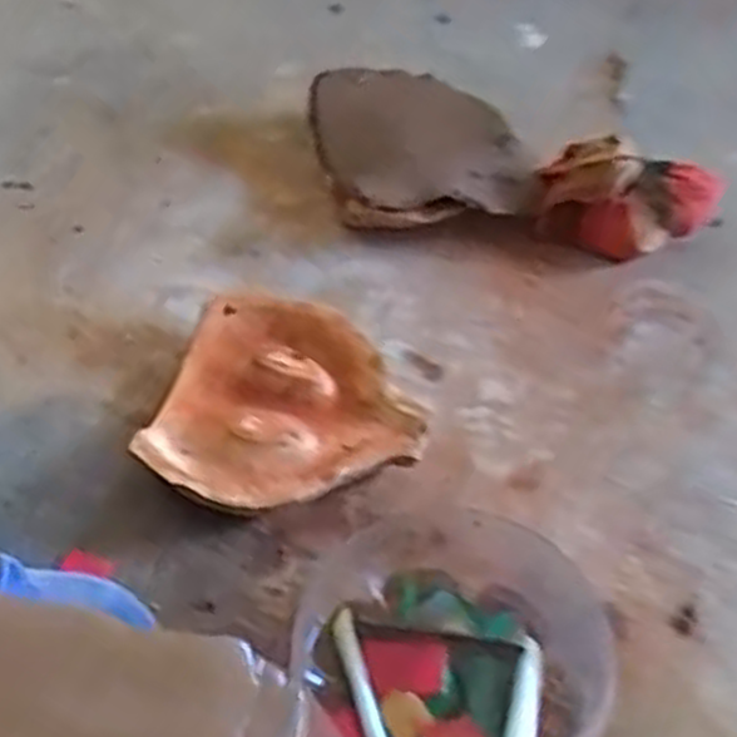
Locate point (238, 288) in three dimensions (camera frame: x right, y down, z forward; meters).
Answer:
(-0.145, -0.089, 1.105)

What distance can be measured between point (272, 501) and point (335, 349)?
0.671ft

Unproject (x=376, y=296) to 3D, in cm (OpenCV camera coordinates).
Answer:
(0.9, -8.3, 114.9)

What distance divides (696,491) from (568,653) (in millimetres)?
236

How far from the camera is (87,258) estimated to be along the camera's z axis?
1.17 m

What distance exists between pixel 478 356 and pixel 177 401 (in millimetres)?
325

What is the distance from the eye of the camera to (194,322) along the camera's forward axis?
1089 mm

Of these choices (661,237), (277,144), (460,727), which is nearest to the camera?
(460,727)

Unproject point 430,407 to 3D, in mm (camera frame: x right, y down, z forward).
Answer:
(64, 41, 1029)

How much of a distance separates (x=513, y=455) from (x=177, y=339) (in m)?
0.38

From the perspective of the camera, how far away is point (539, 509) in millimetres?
949

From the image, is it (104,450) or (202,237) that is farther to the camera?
(202,237)

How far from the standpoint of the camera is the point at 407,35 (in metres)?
1.58

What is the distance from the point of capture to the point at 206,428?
0.98m

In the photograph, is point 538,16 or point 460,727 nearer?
point 460,727

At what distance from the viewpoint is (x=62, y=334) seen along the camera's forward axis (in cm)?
108.0

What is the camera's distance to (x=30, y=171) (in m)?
1.26

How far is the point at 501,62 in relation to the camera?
1.52m

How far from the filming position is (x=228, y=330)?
3.419 ft

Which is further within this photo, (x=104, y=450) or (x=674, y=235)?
(x=674, y=235)

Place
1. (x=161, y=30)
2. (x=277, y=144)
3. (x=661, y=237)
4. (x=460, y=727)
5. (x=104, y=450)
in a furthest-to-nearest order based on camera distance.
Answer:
(x=161, y=30)
(x=277, y=144)
(x=661, y=237)
(x=104, y=450)
(x=460, y=727)

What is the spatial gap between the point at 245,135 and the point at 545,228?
0.43 meters
